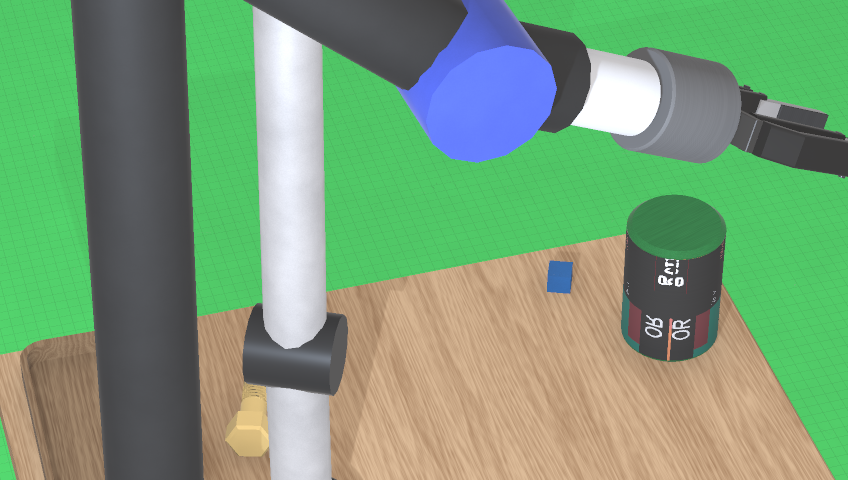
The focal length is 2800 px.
Operator: I'd like the distance from the camera to the can seen at (672, 277). Tell me briefly.
Robot: Depth: 207cm.
Operator: I'd like the distance from the camera to the block seen at (559, 277). Tell me briefly.
Robot: Depth: 218cm.
Operator: I'd like the distance from the camera to the spot at (305, 374). Tell me briefly.
Robot: Depth: 185cm.
Operator: I'd like the distance from the camera to the bolt seen at (250, 424). Tell me briefly.
Robot: Depth: 203cm.
Operator: I'd like the distance from the camera to the spot at (443, 350). Tell me briefly.
Robot: Depth: 214cm.
Operator: I'd like the distance from the camera to the spot at (595, 79). Tell me briefly.
Robot: Depth: 162cm.
